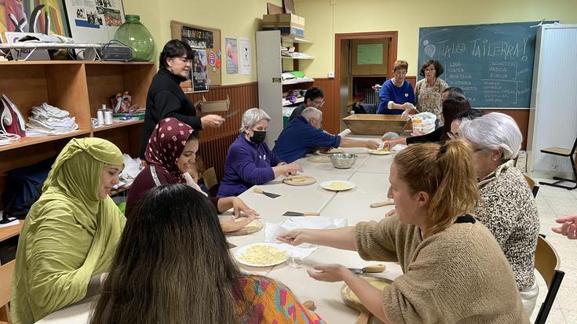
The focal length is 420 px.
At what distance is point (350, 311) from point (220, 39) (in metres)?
3.81

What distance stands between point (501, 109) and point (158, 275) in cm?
631

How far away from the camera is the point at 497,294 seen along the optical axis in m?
1.10

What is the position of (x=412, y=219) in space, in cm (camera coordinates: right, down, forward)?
(35, 16, 118)

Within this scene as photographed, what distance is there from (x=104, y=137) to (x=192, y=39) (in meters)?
1.41

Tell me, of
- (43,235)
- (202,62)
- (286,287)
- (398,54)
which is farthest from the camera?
(398,54)

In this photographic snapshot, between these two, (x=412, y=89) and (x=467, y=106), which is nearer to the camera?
(x=467, y=106)

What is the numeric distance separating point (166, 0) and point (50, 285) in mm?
3028

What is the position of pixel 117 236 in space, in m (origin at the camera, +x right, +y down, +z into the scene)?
(-0.66, 0.29, 1.60)

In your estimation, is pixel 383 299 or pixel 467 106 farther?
pixel 467 106

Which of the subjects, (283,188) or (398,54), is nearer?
(283,188)

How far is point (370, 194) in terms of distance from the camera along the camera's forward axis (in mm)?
2566

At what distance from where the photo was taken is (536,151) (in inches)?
220

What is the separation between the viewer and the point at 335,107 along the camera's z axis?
710 centimetres

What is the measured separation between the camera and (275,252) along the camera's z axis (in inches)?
66.3

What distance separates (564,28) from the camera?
5172mm

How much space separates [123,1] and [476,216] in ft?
10.0

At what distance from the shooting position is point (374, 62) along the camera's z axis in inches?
313

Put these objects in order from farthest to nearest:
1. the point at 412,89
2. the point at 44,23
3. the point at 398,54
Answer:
1. the point at 398,54
2. the point at 412,89
3. the point at 44,23

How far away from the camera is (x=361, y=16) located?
658 centimetres

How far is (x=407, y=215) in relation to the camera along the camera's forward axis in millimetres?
1174

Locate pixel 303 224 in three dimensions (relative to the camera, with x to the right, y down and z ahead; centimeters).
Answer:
(7, 30, 196)

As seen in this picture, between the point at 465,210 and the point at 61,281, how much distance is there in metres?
1.23
